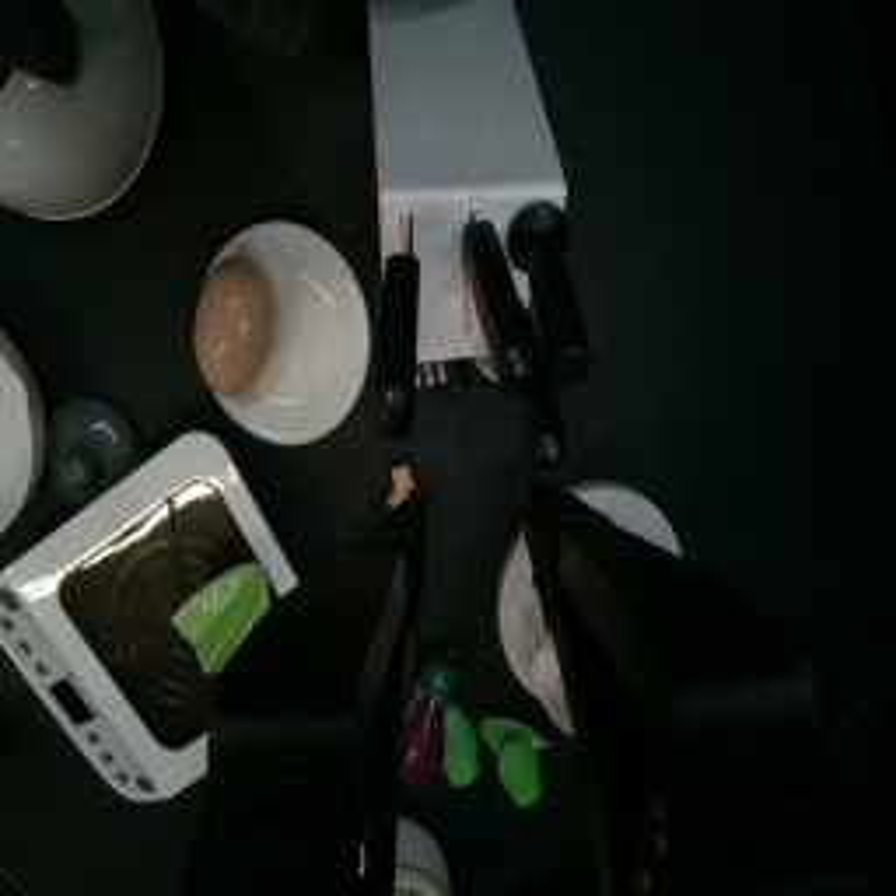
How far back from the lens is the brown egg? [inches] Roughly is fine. 11
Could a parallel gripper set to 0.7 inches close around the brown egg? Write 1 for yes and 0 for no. 0
